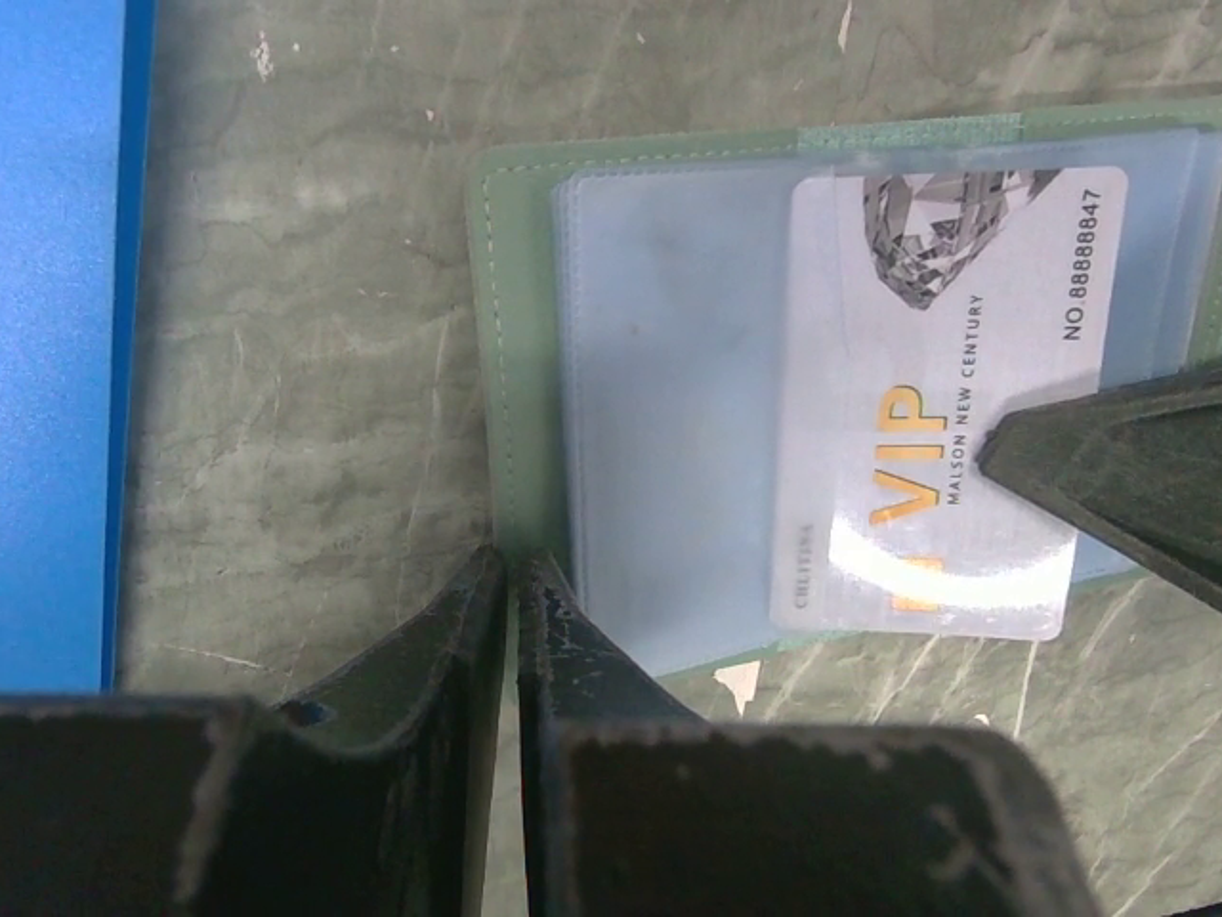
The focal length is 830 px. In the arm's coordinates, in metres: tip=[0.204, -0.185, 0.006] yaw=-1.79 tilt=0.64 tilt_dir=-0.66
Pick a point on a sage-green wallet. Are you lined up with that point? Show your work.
Sage-green wallet: pixel (522, 323)
Where the gripper would land if lowered straight down: (506, 552)
Error right in the image ≈ 0.002 m
Error up in the image ≈ 0.041 m
Image right, in the arm's axes = (cos(yaw), sin(yaw)) = (cos(-1.79), sin(-1.79)) = (-0.217, -0.976)
Image up, in the arm's axes = (-sin(yaw), cos(yaw)) = (0.976, -0.217)
Move = error right * image right + error up * image up = 0.002 * (-0.217, -0.976) + 0.041 * (0.976, -0.217) = (0.040, -0.011) m
Goal = tip + move = (0.204, -0.185) + (0.040, -0.011) = (0.244, -0.196) m
Length of the move = sqrt(0.040^2 + (-0.011)^2) = 0.041 m
Lined up (within 0.02 m)? 0.041 >= 0.02, so no
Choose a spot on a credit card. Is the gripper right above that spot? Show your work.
Credit card: pixel (923, 381)
Where the gripper would land if lowered straight down: (506, 552)
Error right in the image ≈ 0.071 m
Error up in the image ≈ 0.032 m
Image right, in the arm's axes = (cos(yaw), sin(yaw)) = (cos(-1.79), sin(-1.79)) = (-0.217, -0.976)
Image up, in the arm's axes = (-sin(yaw), cos(yaw)) = (0.976, -0.217)
Move = error right * image right + error up * image up = 0.071 * (-0.217, -0.976) + 0.032 * (0.976, -0.217) = (0.016, -0.076) m
Goal = tip + move = (0.204, -0.185) + (0.016, -0.076) = (0.220, -0.261) m
Length of the move = sqrt(0.016^2 + (-0.076)^2) = 0.078 m
Lined up (within 0.02 m)? 0.078 >= 0.02, so no
